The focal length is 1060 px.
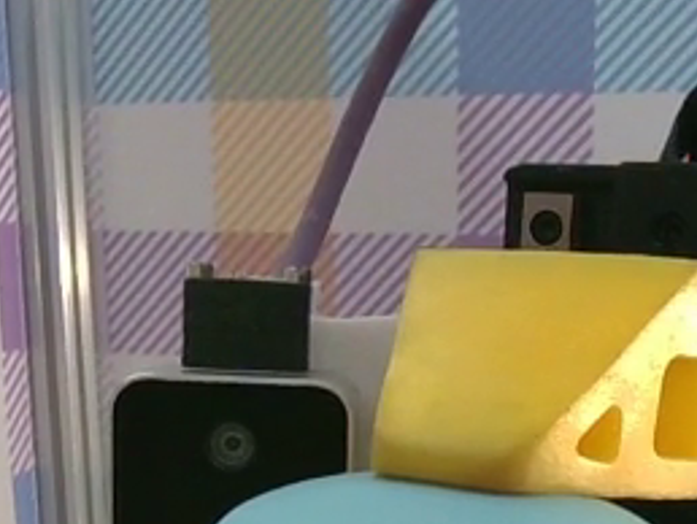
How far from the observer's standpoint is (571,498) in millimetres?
88

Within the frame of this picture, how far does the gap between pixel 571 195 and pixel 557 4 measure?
53.1cm

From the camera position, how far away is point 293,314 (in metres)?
0.19

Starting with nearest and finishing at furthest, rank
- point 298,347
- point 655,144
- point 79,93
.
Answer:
1. point 298,347
2. point 655,144
3. point 79,93

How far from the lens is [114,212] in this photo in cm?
80.1

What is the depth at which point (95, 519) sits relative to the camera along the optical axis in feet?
2.64

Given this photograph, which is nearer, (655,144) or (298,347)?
(298,347)

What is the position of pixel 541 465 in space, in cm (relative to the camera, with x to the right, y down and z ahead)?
(1.6, 1.7, 8.8)

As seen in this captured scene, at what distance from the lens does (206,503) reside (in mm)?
183

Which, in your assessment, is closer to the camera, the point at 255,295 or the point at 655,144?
the point at 255,295

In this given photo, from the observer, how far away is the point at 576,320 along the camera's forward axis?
0.10 metres

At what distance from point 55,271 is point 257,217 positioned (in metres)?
0.15

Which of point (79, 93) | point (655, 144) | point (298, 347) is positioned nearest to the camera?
point (298, 347)

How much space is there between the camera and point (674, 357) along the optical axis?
9.9cm

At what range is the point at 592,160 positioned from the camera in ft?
2.19

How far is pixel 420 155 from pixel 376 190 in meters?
0.04

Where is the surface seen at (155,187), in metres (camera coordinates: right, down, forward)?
(-0.133, -0.049, 0.787)

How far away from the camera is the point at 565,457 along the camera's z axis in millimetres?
89

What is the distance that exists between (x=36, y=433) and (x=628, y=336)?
2.480 feet

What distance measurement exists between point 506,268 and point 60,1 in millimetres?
733

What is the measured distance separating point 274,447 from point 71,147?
645 millimetres

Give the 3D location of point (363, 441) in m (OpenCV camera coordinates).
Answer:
(0.003, 0.031, 0.183)
